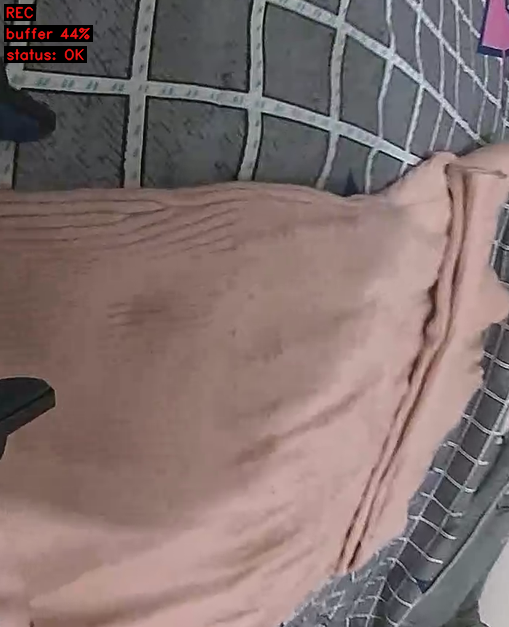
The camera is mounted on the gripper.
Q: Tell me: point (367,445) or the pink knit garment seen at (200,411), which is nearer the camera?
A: the pink knit garment seen at (200,411)
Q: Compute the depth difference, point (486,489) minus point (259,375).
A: approximately 36.9 centimeters
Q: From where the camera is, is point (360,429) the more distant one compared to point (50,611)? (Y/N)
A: Y
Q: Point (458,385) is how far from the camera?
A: approximately 44.2 centimeters
